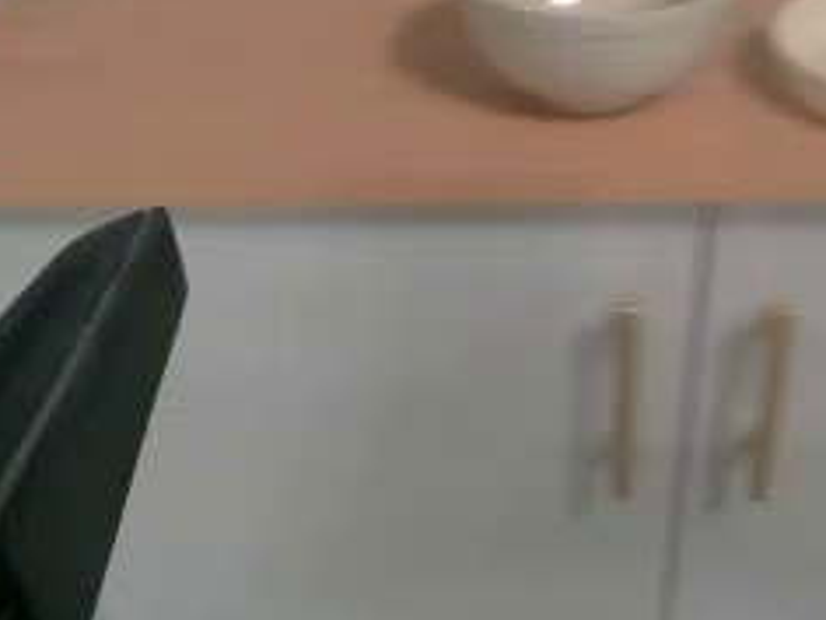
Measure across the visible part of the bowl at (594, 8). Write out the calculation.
Actual size ~ 11.6 cm
Edges: (463, 8), (726, 8)
Size in the image = 726 - 463 = 263 px
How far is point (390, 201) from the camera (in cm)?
50.9
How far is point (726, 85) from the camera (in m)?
0.56
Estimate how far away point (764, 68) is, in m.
0.58
